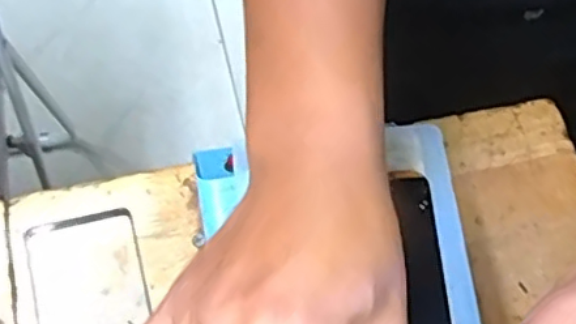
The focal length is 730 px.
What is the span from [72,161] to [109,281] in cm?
87.4

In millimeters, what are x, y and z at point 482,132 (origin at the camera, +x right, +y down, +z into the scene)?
(142, -21, 534)

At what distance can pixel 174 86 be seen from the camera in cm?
141.5

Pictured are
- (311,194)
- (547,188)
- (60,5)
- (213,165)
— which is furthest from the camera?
(60,5)

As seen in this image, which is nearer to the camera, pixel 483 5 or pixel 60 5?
pixel 483 5

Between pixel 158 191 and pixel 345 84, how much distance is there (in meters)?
0.245

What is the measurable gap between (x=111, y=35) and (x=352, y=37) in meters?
1.186

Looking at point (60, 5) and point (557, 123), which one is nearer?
point (557, 123)

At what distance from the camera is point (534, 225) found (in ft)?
1.653

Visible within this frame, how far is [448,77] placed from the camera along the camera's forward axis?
1.902ft

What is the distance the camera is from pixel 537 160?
52.2 centimetres

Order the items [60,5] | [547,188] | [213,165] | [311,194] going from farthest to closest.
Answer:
[60,5]
[547,188]
[213,165]
[311,194]

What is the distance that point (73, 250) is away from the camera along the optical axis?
477mm

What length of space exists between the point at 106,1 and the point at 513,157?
108.0 cm

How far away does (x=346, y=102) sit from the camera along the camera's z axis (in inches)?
11.31

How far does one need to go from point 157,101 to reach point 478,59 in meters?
0.917

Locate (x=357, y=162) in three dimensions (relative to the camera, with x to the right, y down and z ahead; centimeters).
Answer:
(2.7, 0.0, 28.3)

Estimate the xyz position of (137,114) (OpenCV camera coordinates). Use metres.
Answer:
(-0.281, -0.088, 1.377)

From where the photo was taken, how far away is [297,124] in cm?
29.1

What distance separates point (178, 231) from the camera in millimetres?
489

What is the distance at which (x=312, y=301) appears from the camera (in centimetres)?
25.1

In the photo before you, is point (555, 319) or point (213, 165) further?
point (213, 165)
